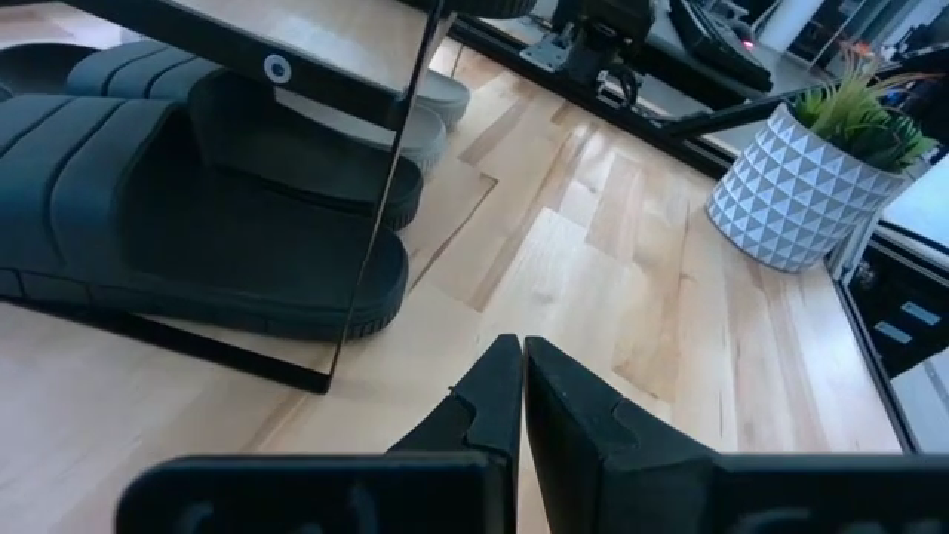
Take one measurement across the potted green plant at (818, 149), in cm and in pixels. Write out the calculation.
Real span: about 13.8 cm
Edges: (780, 107), (874, 211)
Apparent span = sqrt((874 - 780)^2 + (211 - 107)^2) = 140 px
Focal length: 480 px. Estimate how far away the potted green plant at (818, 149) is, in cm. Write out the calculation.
Depth = focal length * real span / apparent span = 480 * 13.8 / 140 = 47.3 cm
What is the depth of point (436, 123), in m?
0.396
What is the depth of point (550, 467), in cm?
8.0
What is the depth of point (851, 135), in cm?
46.8
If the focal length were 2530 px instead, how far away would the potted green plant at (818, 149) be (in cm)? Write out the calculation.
Depth = focal length * real span / apparent span = 2530 * 13.8 / 140 = 249.4 cm
